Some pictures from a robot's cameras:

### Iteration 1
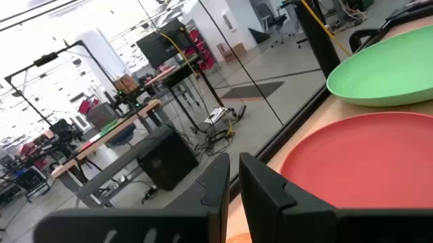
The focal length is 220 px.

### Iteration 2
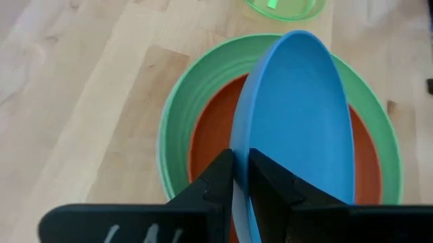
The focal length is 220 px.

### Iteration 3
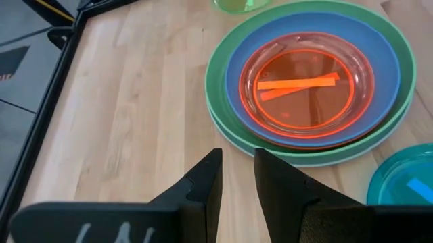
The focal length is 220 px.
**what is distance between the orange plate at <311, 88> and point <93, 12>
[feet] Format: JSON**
{"estimate_ft": 2.0}

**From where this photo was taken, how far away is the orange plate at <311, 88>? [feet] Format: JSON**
{"estimate_ft": 0.9}

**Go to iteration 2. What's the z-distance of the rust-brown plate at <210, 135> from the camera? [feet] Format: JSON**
{"estimate_ft": 0.7}

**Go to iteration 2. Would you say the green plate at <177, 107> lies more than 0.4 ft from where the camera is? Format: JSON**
{"estimate": true}

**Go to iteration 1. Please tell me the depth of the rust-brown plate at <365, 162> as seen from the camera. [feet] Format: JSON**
{"estimate_ft": 0.8}

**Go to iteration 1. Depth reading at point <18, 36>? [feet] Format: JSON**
{"estimate_ft": 9.6}

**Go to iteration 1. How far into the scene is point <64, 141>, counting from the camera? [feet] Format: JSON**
{"estimate_ft": 7.7}

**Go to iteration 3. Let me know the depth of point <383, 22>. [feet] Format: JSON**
{"estimate_ft": 0.9}

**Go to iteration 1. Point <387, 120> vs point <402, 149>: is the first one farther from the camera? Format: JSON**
{"estimate": true}

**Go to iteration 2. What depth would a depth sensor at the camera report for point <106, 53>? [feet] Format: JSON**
{"estimate_ft": 0.8}

